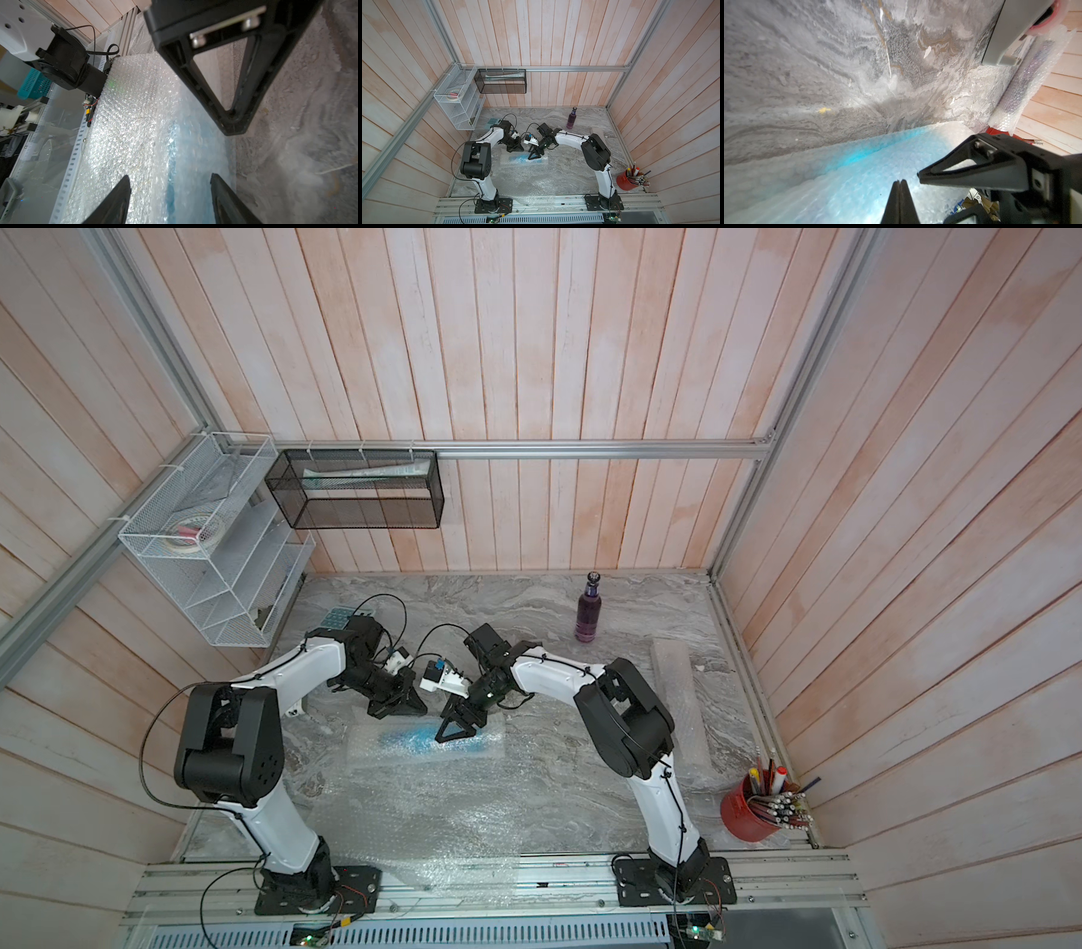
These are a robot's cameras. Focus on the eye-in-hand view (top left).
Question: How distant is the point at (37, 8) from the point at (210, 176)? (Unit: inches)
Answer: Approximately 28.7 in.

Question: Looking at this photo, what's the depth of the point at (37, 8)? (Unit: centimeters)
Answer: Approximately 44.5 cm.

